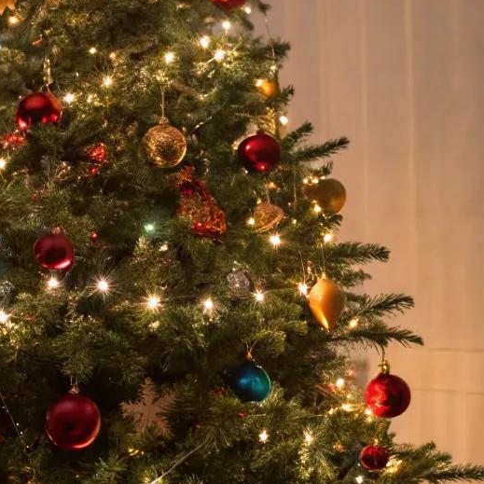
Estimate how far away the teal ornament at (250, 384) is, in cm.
184.6
